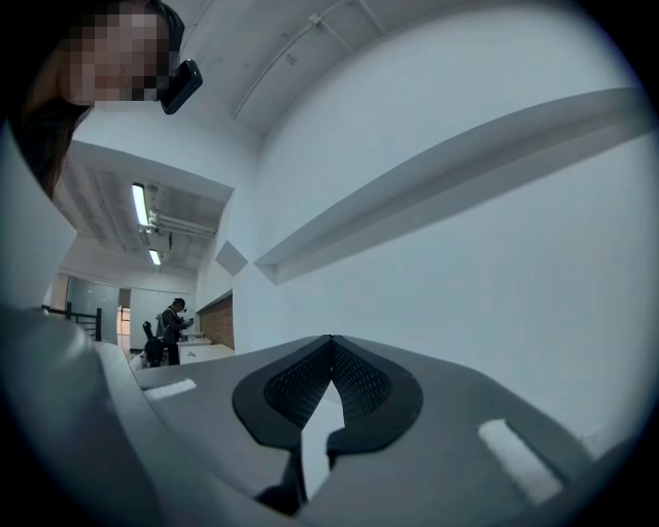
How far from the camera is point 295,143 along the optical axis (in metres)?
0.84

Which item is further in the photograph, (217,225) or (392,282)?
(217,225)

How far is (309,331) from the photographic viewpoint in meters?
0.73

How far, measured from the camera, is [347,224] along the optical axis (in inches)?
26.07

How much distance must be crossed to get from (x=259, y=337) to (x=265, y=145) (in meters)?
1.76

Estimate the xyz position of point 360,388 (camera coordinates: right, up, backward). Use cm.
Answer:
(1.7, -7.3, -7.3)

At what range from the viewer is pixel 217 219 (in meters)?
2.92

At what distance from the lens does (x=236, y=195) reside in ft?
3.32

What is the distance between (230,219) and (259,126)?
1.35m

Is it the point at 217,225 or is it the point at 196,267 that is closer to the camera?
the point at 217,225

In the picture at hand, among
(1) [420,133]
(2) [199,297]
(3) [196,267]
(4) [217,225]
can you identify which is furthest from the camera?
(3) [196,267]

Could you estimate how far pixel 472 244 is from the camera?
0.35m

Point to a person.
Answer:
(172, 317)

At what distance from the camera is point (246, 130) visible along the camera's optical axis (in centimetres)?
132.7

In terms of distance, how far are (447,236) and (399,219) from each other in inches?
6.78

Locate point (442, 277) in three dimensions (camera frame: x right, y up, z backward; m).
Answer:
(0.328, -0.049, -0.399)

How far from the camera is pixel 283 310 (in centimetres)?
89.5

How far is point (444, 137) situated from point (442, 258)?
1.120 ft
